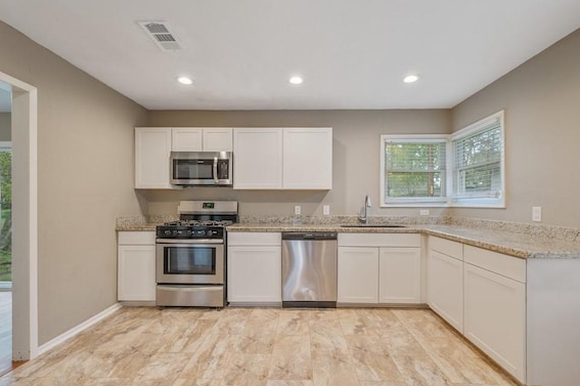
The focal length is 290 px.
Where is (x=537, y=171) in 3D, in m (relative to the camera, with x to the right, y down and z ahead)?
(2.08, -0.18, 2.40)

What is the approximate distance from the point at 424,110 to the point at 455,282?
2.35 m

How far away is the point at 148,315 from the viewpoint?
10.1 feet

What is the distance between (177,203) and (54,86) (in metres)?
1.85

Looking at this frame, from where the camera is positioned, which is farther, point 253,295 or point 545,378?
point 253,295

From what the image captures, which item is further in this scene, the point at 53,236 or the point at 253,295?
the point at 253,295

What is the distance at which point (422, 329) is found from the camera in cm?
270

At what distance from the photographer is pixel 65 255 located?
2558 millimetres

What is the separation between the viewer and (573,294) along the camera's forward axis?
171 cm

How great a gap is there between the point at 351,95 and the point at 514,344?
2.72 meters

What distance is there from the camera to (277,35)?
2.16 metres

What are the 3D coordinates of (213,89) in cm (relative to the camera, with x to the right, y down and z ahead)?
(-84, -113, 321)

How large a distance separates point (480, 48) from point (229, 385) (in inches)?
123

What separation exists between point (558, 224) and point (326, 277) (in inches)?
81.9

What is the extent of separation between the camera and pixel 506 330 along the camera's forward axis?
1.89m

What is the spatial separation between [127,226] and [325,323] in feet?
8.17

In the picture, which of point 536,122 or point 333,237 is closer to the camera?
point 536,122

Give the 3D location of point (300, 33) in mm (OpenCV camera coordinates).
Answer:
(76, -1158, 2130)

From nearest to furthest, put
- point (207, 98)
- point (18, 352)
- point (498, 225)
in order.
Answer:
point (18, 352)
point (498, 225)
point (207, 98)

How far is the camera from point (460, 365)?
2094mm

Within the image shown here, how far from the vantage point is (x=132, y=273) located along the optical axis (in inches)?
130

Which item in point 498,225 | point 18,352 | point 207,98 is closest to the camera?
point 18,352

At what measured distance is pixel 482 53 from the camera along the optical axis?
7.87 feet
